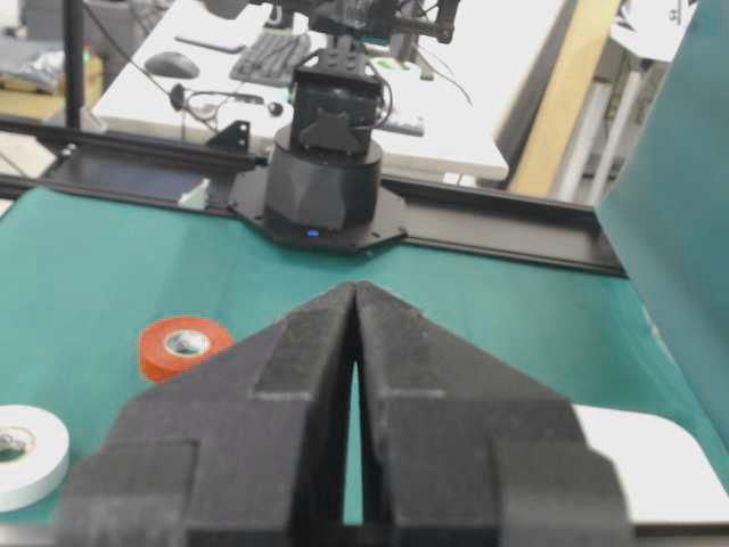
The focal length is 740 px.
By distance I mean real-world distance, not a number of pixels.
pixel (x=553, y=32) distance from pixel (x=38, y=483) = 256.1 centimetres
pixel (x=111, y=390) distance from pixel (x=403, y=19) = 40.3 centimetres
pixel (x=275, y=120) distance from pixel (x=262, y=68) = 24.6 centimetres
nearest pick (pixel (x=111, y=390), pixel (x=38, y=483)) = pixel (x=38, y=483)
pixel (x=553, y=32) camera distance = 262.9 centimetres
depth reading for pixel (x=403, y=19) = 66.2 centimetres
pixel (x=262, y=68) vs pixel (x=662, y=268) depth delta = 57.7 centimetres
